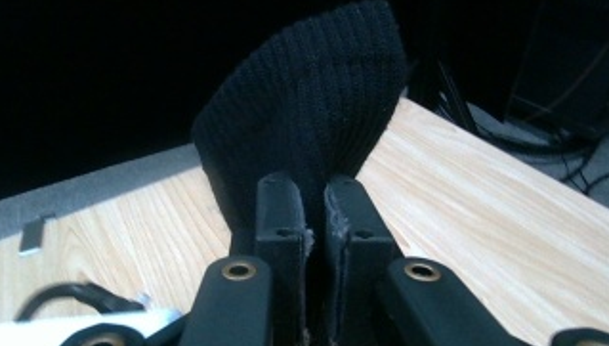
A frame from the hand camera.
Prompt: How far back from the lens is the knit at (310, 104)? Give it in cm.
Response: It's roughly 10.7 centimeters from the lens.

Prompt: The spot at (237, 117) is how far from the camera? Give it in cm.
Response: The depth is 11.8 centimeters.

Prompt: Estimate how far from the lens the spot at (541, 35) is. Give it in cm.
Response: It's about 135.0 centimeters away.

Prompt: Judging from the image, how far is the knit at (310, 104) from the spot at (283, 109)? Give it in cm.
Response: Looks like 0.9 centimeters.

